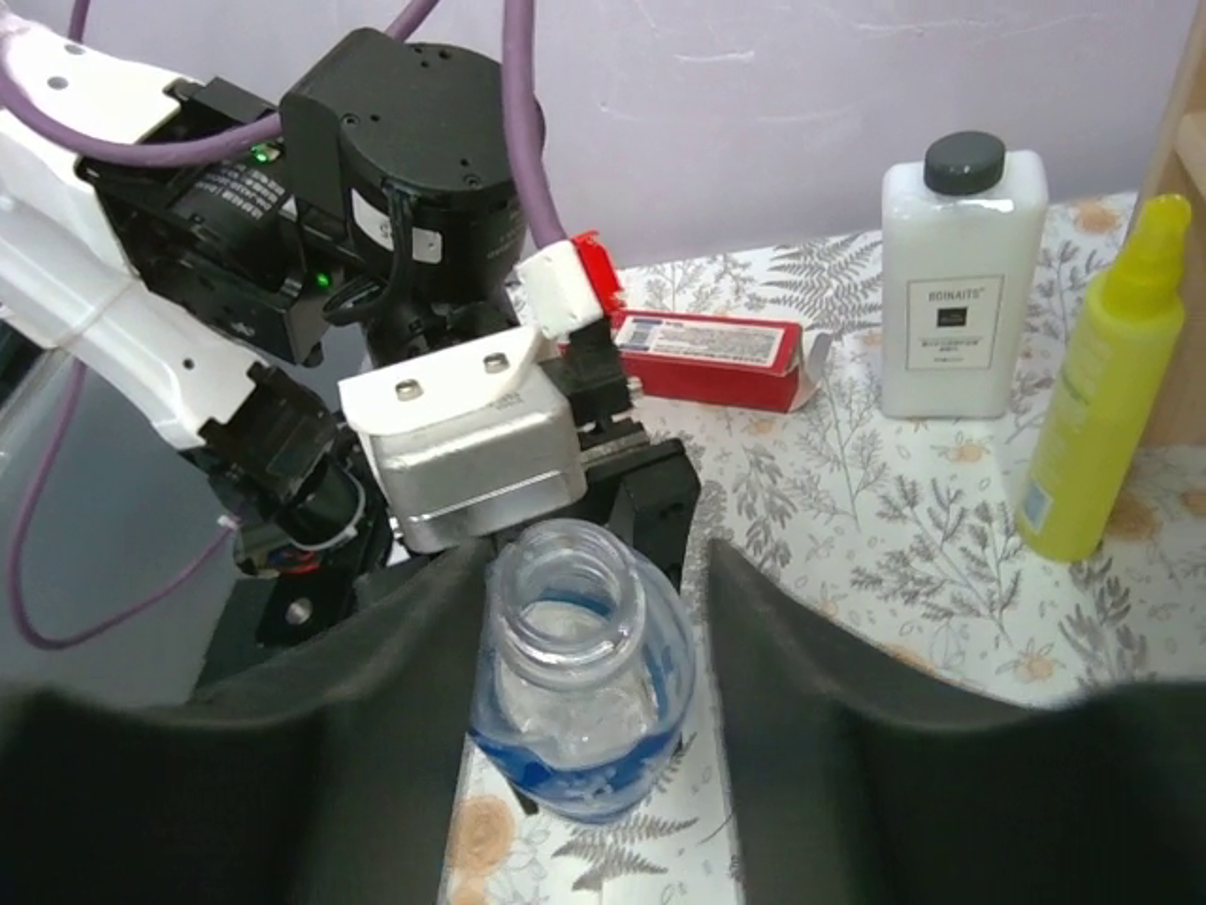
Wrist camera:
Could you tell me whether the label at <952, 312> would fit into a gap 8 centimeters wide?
Yes

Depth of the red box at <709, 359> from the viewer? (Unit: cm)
51.3 centimeters

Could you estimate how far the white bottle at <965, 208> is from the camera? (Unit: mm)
355 millimeters

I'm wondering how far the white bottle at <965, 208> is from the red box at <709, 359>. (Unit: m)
0.195 meters

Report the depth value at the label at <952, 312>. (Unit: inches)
15.9 inches

